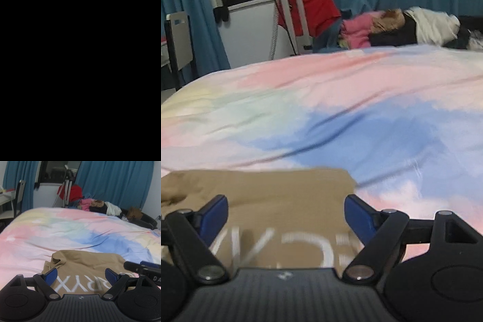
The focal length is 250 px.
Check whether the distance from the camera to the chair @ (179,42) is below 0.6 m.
no
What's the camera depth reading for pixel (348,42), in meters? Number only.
1.27
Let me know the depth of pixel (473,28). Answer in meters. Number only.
1.30
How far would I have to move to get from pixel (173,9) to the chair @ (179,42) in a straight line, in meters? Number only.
0.55
